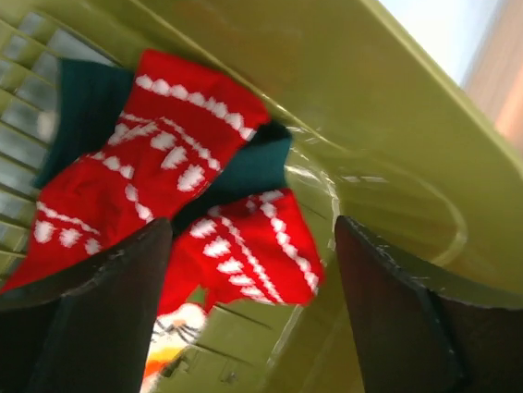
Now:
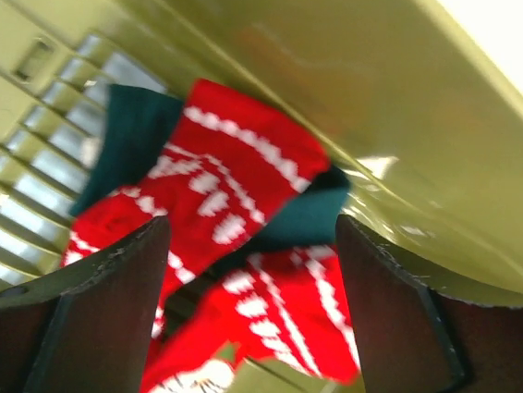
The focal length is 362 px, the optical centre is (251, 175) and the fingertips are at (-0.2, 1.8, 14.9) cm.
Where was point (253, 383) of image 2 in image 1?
[224, 326]
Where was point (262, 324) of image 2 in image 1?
[228, 262]
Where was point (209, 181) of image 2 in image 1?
[168, 139]
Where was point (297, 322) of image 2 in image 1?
[257, 256]
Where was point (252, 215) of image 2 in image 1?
[209, 164]
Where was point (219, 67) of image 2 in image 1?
[163, 37]
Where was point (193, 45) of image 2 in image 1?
[137, 19]
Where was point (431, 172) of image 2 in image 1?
[360, 121]
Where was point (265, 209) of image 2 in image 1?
[220, 157]
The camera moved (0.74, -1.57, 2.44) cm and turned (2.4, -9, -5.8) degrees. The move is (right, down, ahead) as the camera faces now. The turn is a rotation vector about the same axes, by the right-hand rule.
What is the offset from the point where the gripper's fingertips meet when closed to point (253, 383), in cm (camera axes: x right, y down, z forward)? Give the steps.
Same point in image 1: (224, 326)
Lens distortion: small
Without the rotation = (224, 326) rotated by (-2.4, 9, 5.8) degrees = (265, 343)
Parallax in y = 343 - 383 = -40 px
Pixels from centre = 343 - 175 = 168 px
Depth = (focal length * move down - pixels from centre * move ahead) / parallax = (362 * (-1.57) - 168 * 2.44) / (-40) = (-568.34 - 409.92) / (-40) = -978.26 / (-40) = 24.5 cm
Right of the camera ~ 0.2 cm
Down from the camera ~ 14.4 cm
Offset = (right, down, depth) - fingertips = (0.2, 14.4, 24.5) - (-0.2, 1.8, 14.9) = (0.4, 12.6, 9.6) cm
Between the fingers? no
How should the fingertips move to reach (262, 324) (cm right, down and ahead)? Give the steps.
Same point in image 1: (228, 262)
Lens distortion: small
Without the rotation = (228, 262) rotated by (-2.4, 9, 5.8) degrees = (275, 278)
Parallax in y = 278 - 324 = -46 px
Pixels from centre = 278 - 175 = 103 px
Depth = (focal length * move down - pixels from centre * move ahead) / parallax = (362 * (-1.57) - 103 * 2.44) / (-46) = (-568.34 - 251.32) / (-46) = -819.66 / (-46) = 17.8 cm
Right of the camera = (x - centre x) * depth / focal length = (262 - 251) * 17.8 / 362 = 0.5 cm
Down from the camera = (y - centre y) * depth / focal length = (324 - 175) * 17.8 / 362 = 7.3 cm
Offset = (right, down, depth) - fingertips = (0.5, 7.3, 17.8) - (-0.2, 1.8, 14.9) = (0.7, 5.5, 2.9) cm
Between the fingers? no
